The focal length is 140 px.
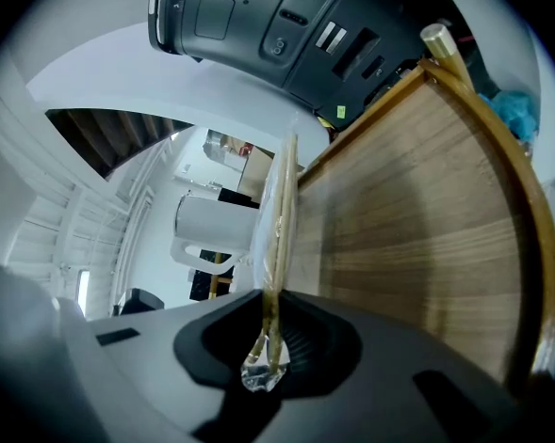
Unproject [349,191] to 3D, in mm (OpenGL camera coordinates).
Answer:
(89, 38, -166)

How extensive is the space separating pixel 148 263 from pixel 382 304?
3651 mm

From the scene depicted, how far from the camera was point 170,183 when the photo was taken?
2.844m

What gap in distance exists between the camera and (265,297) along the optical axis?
0.101 m

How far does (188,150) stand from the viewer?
3026mm

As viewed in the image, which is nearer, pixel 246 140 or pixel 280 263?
pixel 280 263

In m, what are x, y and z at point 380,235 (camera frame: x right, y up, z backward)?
(0.095, -0.013, -0.116)

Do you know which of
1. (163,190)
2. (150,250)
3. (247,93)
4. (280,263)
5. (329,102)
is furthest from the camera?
(163,190)

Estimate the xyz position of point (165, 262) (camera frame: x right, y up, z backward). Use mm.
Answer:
(-2316, -855, -2432)

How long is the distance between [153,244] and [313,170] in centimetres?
352.5

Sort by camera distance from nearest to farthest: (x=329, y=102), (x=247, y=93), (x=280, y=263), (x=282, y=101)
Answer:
(x=280, y=263) → (x=329, y=102) → (x=247, y=93) → (x=282, y=101)

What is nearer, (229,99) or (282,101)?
(229,99)

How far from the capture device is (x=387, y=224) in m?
0.111

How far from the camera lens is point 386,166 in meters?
0.120

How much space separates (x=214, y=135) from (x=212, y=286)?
167.7 centimetres

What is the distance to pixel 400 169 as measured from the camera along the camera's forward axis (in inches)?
4.10

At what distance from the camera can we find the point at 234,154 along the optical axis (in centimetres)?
127.0

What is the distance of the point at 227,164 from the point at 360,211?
152.9cm

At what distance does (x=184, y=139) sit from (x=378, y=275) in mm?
4392

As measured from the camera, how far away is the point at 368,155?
0.143 metres

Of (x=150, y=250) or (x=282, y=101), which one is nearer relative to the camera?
(x=282, y=101)

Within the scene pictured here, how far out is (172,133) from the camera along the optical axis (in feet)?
5.865

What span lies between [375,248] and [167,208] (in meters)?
3.666
